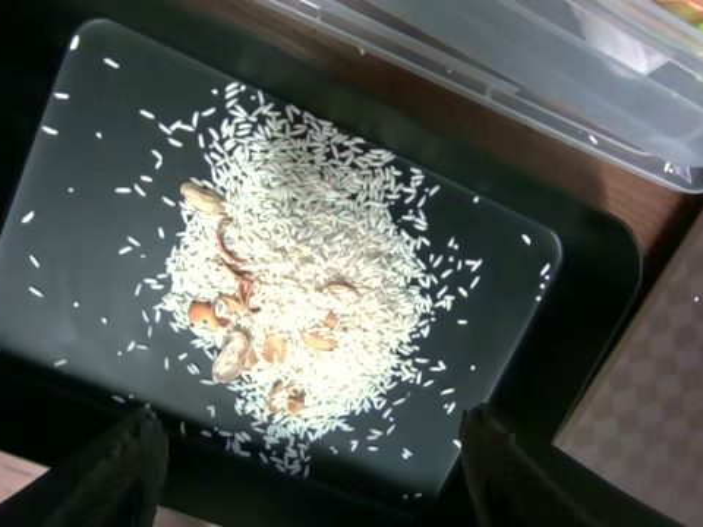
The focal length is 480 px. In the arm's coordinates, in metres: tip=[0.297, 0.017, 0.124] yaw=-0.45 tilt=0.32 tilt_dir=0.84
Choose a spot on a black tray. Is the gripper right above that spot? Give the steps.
Black tray: pixel (28, 264)
Where the gripper would land: (281, 295)
Gap right in the image: about -0.115 m
Gap up in the image: about 0.015 m
Image right, in the arm's axes = (cos(yaw), sin(yaw)) = (cos(-0.45), sin(-0.45)) = (0.900, -0.435)
Image up, in the arm's axes = (-sin(yaw), cos(yaw)) = (0.435, 0.900)
Move = gap right * image right + gap up * image up = -0.115 * (0.900, -0.435) + 0.015 * (0.435, 0.900) = (-0.097, 0.064) m
Goal = tip + move = (0.297, 0.017) + (-0.097, 0.064) = (0.200, 0.081) m
Length of the move = sqrt((-0.097)^2 + 0.064^2) = 0.116 m
Lined up (within 0.02 m)? 0.116 >= 0.02, so no
